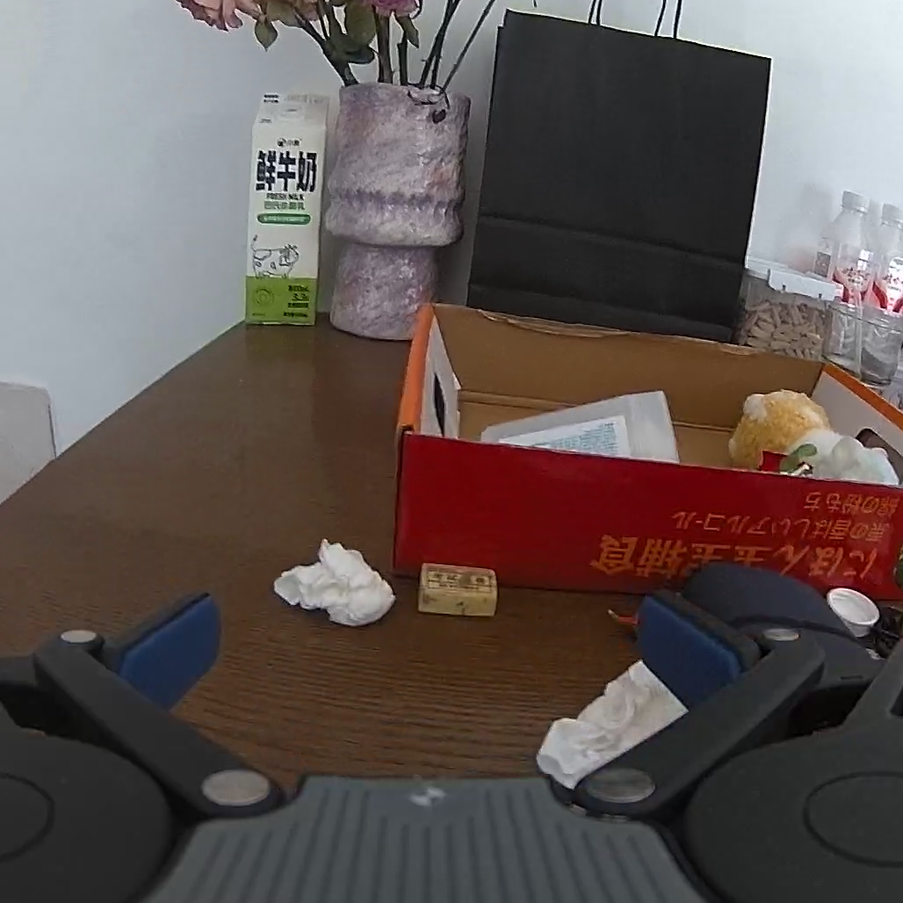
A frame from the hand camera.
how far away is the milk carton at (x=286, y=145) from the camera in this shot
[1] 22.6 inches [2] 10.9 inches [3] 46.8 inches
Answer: 1
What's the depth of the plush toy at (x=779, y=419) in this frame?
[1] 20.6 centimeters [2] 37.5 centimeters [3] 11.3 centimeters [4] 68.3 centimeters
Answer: 2
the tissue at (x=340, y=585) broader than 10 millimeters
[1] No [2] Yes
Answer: 2
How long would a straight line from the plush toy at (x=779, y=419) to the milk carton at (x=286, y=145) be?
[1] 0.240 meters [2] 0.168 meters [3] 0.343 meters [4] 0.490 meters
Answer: 4
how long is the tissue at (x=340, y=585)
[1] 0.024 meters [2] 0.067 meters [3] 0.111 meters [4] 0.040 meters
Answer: 4
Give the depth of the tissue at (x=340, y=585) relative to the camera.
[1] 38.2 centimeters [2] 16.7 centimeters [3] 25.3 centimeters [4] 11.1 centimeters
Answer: 3
